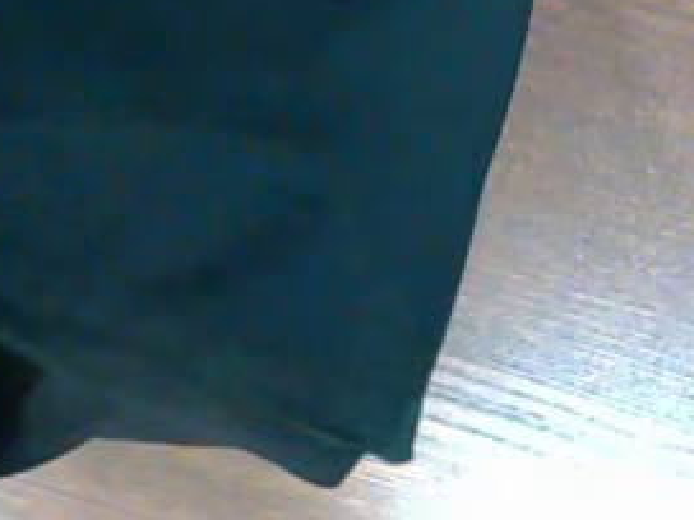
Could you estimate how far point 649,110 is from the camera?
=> 0.30 metres
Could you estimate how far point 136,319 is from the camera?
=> 0.32 metres
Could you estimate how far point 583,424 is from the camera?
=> 0.32 metres
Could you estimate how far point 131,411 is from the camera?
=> 0.33 metres
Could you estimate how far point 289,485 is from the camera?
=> 0.33 metres
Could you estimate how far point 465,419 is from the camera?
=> 0.33 metres
